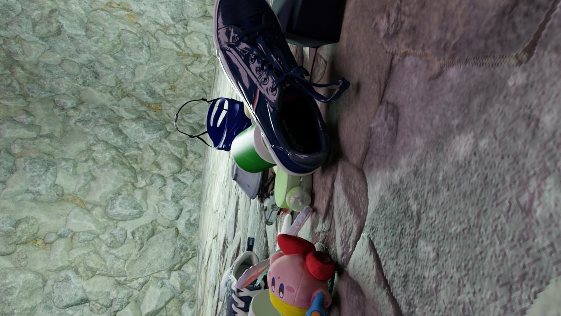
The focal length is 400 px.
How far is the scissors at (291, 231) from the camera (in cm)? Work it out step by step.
Edges: (310, 206), (240, 289)
Actual span parallel to the image plane ≈ 16.3 cm
Span in pixels = √((310 − 240)² + (289 − 206)²) = 109 px
Depth = focal length × actual span ÷ span in pixels = 400 × 16.3 ÷ 109 = 59.8 cm
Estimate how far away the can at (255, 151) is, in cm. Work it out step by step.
Edges: (241, 131), (260, 172)
Actual span parallel to the image plane ≈ 8.3 cm
Span in pixels = √((260 − 241)² + (172 − 131)²) = 45 px
Depth = focal length × actual span ÷ span in pixels = 400 × 8.3 ÷ 45 = 73.8 cm
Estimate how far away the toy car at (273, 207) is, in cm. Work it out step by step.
Edges: (271, 194), (273, 224)
Actual span parallel to the image plane ≈ 5.7 cm
Span in pixels = √((273 − 271)² + (224 − 194)²) = 30 px
Depth = focal length × actual span ÷ span in pixels = 400 × 5.7 ÷ 30 = 76.0 cm
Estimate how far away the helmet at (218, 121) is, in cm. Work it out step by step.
Edges: (173, 124), (251, 124)
Actual span parallel to the image plane ≈ 23.0 cm
Span in pixels = 251 − 173 = 78 px
Depth = focal length × actual span ÷ span in pixels = 400 × 23.0 ÷ 78 = 117.9 cm
